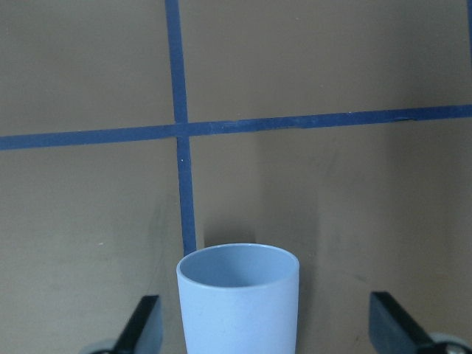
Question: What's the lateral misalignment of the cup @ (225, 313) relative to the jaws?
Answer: Around 2 centimeters left.

